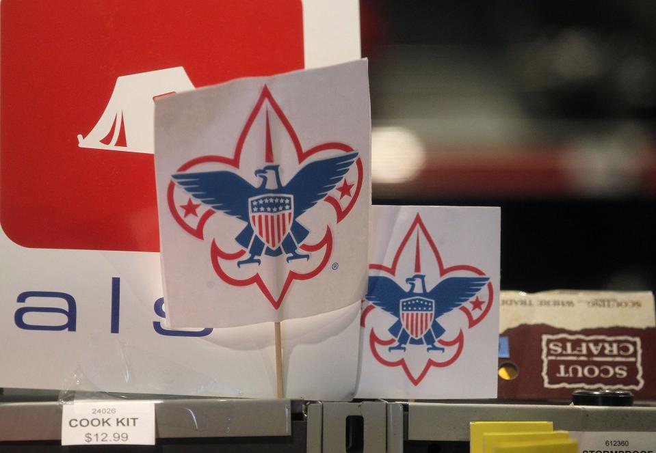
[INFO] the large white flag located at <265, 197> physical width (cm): 14.9
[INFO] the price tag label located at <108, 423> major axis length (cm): 6.1
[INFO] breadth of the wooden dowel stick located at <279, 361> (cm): 0.4
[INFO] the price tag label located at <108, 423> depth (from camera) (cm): 75.8
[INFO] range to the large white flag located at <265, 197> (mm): 774
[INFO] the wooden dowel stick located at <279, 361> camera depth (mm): 800
